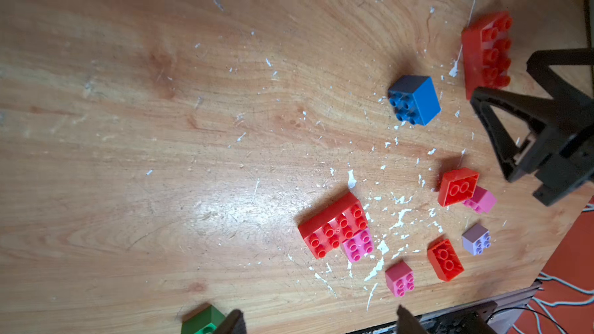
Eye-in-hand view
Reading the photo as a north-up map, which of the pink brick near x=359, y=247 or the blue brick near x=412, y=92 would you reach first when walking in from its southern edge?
the pink brick
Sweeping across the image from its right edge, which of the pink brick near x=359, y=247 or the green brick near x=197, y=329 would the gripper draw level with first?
the pink brick
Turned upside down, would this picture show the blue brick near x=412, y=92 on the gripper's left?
yes
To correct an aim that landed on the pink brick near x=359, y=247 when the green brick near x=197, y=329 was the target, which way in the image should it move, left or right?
left
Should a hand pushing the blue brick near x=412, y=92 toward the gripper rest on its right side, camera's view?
yes
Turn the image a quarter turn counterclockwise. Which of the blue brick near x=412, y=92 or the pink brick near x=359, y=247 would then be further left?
the blue brick
